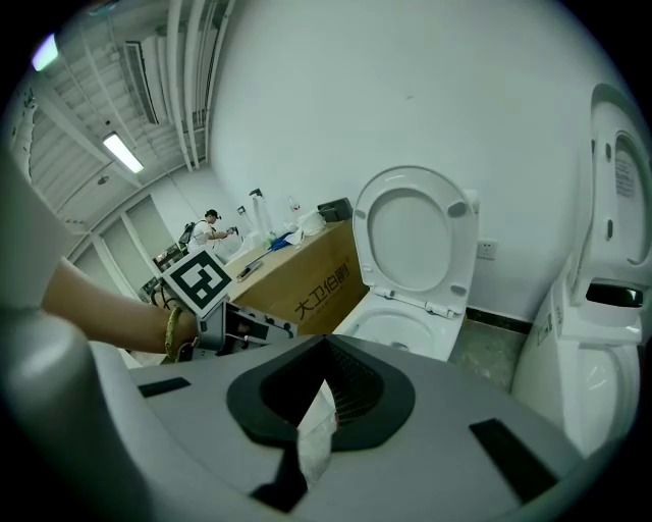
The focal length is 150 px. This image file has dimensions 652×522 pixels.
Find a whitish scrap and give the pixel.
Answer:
(314, 433)

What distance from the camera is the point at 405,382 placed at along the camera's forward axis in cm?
5.0

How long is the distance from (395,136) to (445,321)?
2.229 feet

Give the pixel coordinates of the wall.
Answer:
(428,93)

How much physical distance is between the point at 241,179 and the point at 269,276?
6.338 ft

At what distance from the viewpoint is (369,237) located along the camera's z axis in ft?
1.581

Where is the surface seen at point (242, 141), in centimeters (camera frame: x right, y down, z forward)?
(-86.3, -125.9, 126.5)

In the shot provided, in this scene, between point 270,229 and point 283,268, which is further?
point 270,229

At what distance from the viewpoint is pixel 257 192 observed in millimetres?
1650

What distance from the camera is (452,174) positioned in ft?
1.337

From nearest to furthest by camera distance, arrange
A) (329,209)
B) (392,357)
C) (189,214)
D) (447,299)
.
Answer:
(392,357) < (447,299) < (329,209) < (189,214)

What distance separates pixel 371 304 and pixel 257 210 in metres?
1.264

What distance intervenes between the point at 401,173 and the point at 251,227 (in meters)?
3.007

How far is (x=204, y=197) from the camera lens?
296.5 centimetres

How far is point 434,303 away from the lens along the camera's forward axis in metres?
0.399

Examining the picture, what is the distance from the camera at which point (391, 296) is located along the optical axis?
53.0cm

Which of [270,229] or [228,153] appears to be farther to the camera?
[228,153]

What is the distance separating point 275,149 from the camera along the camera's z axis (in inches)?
39.41

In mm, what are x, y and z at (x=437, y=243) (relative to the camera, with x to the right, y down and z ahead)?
(278, -43, 330)
